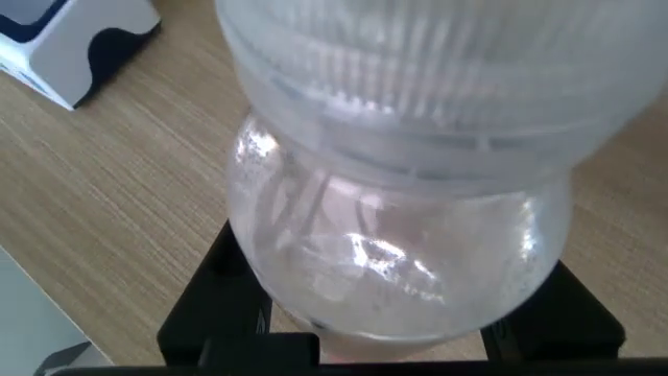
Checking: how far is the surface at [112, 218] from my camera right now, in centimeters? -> 23.5
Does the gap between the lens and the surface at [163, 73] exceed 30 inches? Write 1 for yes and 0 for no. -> 0
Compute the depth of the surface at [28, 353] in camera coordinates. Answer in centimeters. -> 71.0
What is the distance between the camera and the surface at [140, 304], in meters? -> 0.213
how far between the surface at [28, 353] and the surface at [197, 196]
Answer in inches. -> 31.1
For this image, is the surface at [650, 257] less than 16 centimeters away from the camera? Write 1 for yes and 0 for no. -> 0
